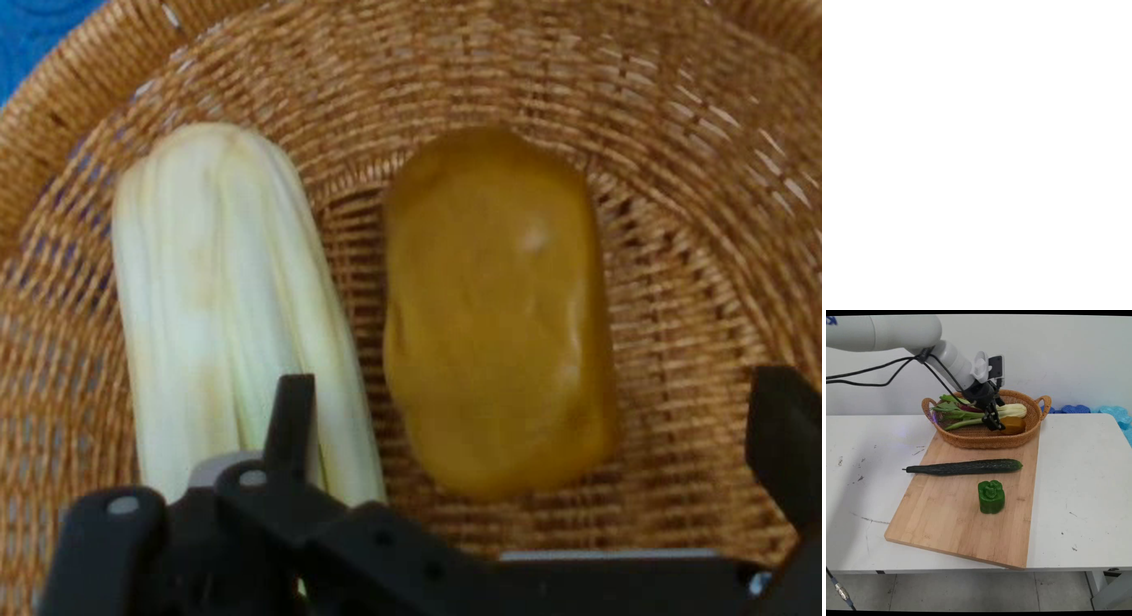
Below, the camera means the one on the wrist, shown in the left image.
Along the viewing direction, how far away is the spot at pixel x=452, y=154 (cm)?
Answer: 24.4 centimetres
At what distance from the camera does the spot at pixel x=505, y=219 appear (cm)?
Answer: 23.0 centimetres
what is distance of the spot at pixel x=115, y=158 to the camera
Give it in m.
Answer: 0.278 metres
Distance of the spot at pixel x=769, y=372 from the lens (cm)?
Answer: 18.1 centimetres
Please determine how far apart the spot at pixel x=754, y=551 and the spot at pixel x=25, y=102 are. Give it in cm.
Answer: 21.6 centimetres
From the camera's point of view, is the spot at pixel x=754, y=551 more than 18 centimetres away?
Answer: yes
